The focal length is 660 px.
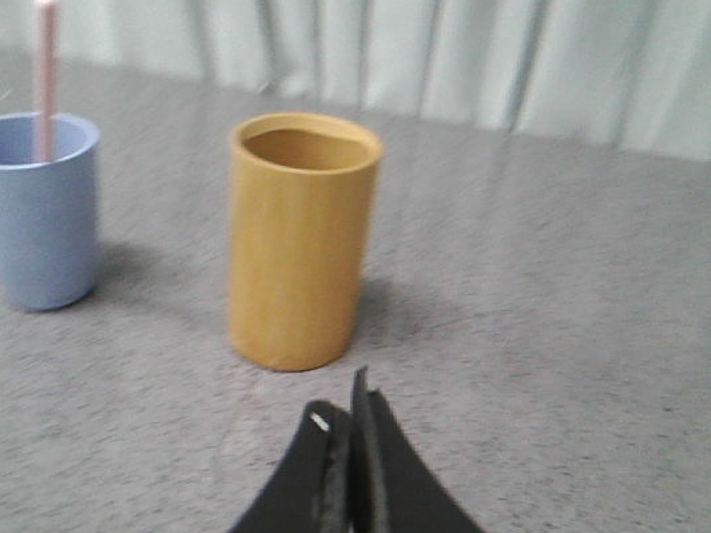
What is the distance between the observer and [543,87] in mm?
723

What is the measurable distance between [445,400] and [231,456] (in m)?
0.13

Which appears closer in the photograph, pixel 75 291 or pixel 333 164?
pixel 333 164

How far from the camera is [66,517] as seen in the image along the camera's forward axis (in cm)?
29.6

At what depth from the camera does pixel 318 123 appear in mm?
384

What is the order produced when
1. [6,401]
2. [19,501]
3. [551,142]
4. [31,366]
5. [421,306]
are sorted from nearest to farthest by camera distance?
[19,501]
[6,401]
[31,366]
[421,306]
[551,142]

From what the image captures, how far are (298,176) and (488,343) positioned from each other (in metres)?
0.18

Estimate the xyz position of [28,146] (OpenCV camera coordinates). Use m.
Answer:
(-0.206, -0.076, 0.412)

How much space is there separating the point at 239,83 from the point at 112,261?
38.7cm

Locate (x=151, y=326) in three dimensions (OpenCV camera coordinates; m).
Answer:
(-0.129, 0.038, 0.413)

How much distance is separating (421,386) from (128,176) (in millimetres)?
343

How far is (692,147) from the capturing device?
2.378 ft

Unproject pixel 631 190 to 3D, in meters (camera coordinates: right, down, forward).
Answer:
(0.268, -0.074, 0.653)

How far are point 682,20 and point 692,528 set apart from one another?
1.700 ft

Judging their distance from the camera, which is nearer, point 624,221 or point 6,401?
point 6,401

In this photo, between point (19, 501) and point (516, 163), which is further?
point (516, 163)

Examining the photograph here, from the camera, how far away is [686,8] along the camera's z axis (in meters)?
0.65

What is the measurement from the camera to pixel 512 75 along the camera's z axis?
0.72 m

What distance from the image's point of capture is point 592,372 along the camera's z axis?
418 millimetres

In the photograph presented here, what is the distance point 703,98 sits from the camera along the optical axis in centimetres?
69.1

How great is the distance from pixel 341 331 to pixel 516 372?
112 mm

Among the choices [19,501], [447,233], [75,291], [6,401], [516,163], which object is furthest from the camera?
[516,163]

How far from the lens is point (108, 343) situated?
0.40m
